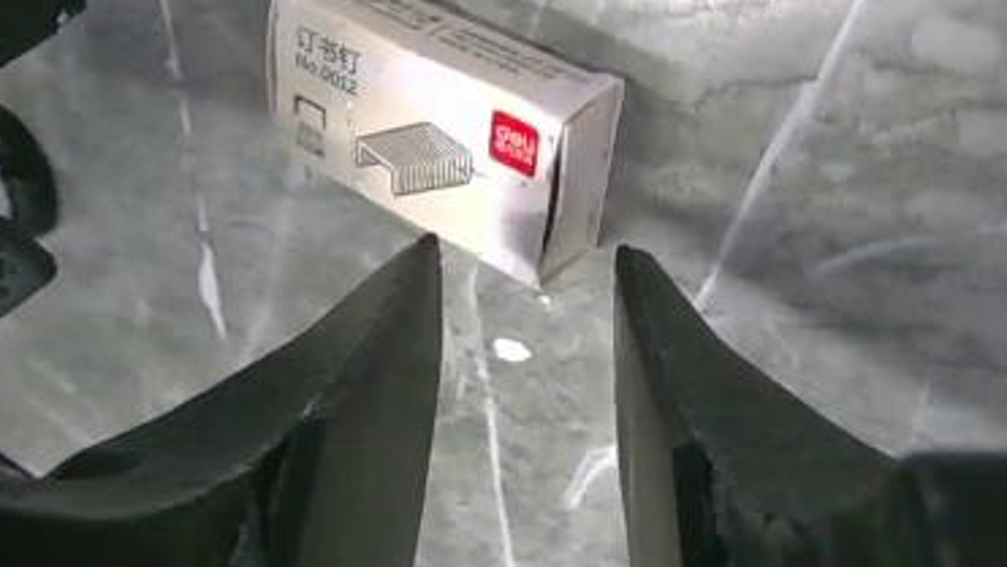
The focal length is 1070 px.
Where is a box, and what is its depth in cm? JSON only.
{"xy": [479, 137], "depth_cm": 15.3}
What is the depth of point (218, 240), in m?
0.23
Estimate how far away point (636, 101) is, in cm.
15.6
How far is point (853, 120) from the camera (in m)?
0.14
